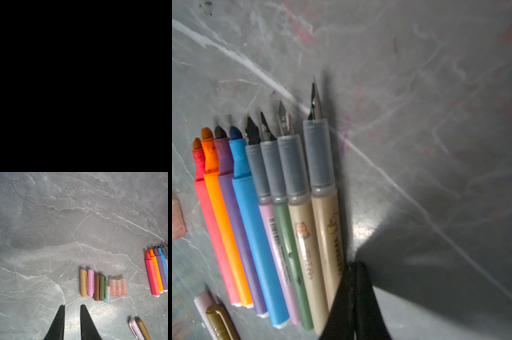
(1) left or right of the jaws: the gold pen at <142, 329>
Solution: Relative to the gripper, the gold pen at <142, 329> is on the right.
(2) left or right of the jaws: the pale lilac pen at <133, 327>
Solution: Relative to the gripper, the pale lilac pen at <133, 327> is on the right.
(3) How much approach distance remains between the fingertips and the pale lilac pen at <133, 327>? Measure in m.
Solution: The fingertips would draw even with the pale lilac pen at <133, 327> after a forward move of 0.076 meters.
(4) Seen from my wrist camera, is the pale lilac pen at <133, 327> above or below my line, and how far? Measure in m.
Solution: In the end effector frame, the vertical misalignment between the approach axis and the pale lilac pen at <133, 327> is 0.169 meters down.
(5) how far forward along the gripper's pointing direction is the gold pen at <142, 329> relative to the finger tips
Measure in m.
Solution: Depth-wise, along the approach, the gold pen at <142, 329> lies in front of the fingers by 0.076 meters.
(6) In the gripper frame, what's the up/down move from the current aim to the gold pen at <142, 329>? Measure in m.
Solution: Viewed through the wrist-mounted camera, the gold pen at <142, 329> is displaced vertically from the gripper's boresight by 0.177 meters down.
